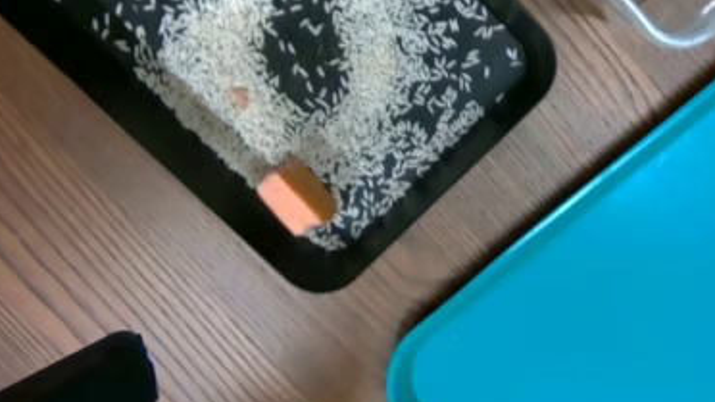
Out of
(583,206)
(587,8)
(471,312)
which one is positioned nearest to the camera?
(587,8)

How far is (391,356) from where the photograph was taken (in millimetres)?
392

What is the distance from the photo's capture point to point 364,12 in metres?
0.339

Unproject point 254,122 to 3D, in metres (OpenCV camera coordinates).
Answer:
(-0.057, -0.045, 0.363)

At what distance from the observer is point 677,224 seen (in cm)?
34.5

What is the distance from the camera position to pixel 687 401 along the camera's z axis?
1.223 feet

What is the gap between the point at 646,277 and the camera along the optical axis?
0.356 m

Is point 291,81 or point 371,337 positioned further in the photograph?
point 371,337

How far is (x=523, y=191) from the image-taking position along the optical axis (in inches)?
13.99

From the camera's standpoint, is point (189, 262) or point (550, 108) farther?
point (189, 262)

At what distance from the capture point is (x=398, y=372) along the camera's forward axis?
383 millimetres

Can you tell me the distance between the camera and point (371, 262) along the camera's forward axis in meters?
0.353

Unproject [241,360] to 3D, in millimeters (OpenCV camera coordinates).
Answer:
(-69, 96, 405)

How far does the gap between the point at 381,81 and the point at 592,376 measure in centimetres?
22.0

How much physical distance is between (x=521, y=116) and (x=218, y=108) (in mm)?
170

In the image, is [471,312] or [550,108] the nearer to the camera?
[550,108]

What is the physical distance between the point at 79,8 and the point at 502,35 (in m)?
0.234

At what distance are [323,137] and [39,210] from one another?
0.569ft

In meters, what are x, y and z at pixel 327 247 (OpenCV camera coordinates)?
(-0.016, 0.027, 0.378)

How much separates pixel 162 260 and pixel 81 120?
0.093 metres

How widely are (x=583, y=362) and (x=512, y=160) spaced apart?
0.134 m

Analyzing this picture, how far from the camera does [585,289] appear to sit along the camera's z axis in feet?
1.192

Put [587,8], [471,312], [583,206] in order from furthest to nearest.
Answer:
[471,312] > [583,206] > [587,8]
